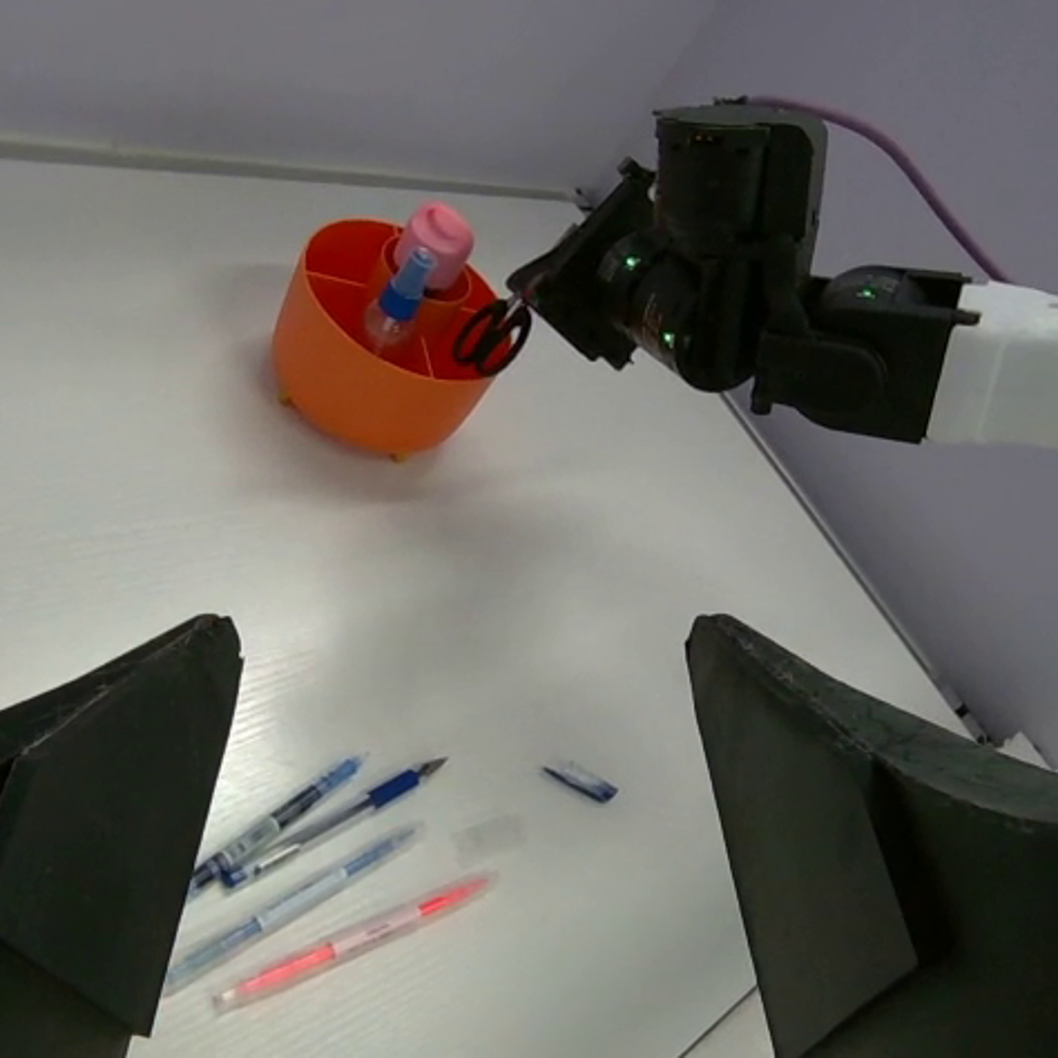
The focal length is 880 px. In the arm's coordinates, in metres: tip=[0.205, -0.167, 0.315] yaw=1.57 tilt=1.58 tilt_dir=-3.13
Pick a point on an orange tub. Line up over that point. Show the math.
Orange tub: at (378, 405)
Going straight down, the gripper lands at: (148, 1000)
Error right in the picture ~ 0.048 m
Error up in the picture ~ 0.329 m
Picture right, in the arm's axes = (cos(yaw), sin(yaw)) = (cos(1.57), sin(1.57)) = (0.001, 1.000)
Picture up, in the arm's axes = (-sin(yaw), cos(yaw)) = (-1.000, 0.001)
Move = error right * picture right + error up * picture up = 0.048 * (0.001, 1.000) + 0.329 * (-1.000, 0.001) = (-0.329, 0.048) m
Goal = tip + move = (0.205, -0.167) + (-0.329, 0.048) = (-0.124, -0.119) m
Length of the move = sqrt((-0.329)**2 + 0.048**2) = 0.332 m
Lined up before the move (within 0.02 m)? 0.332 >= 0.02, so no
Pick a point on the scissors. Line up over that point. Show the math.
Scissors: at (501, 322)
Going straight down, the gripper lands at: (148, 1000)
Error right in the picture ~ 0.104 m
Error up in the picture ~ 0.373 m
Picture right, in the arm's axes = (cos(yaw), sin(yaw)) = (cos(1.57), sin(1.57)) = (0.001, 1.000)
Picture up, in the arm's axes = (-sin(yaw), cos(yaw)) = (-1.000, 0.001)
Move = error right * picture right + error up * picture up = 0.104 * (0.001, 1.000) + 0.373 * (-1.000, 0.001) = (-0.373, 0.104) m
Goal = tip + move = (0.205, -0.167) + (-0.373, 0.104) = (-0.168, -0.063) m
Length of the move = sqrt((-0.373)**2 + 0.104**2) = 0.387 m
Lined up before the move (within 0.02 m)? 0.387 >= 0.02, so no
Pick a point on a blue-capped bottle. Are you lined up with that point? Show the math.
Blue-capped bottle: at (391, 311)
Going straight down, the gripper lands at: (148, 1000)
Error right in the picture ~ 0.033 m
Error up in the picture ~ 0.342 m
Picture right, in the arm's axes = (cos(yaw), sin(yaw)) = (cos(1.57), sin(1.57)) = (0.001, 1.000)
Picture up, in the arm's axes = (-sin(yaw), cos(yaw)) = (-1.000, 0.001)
Move = error right * picture right + error up * picture up = 0.033 * (0.001, 1.000) + 0.342 * (-1.000, 0.001) = (-0.342, 0.033) m
Goal = tip + move = (0.205, -0.167) + (-0.342, 0.033) = (-0.137, -0.134) m
Length of the move = sqrt((-0.342)**2 + 0.033**2) = 0.344 m
Lined up (within 0.02 m)? 0.344 >= 0.02, so no
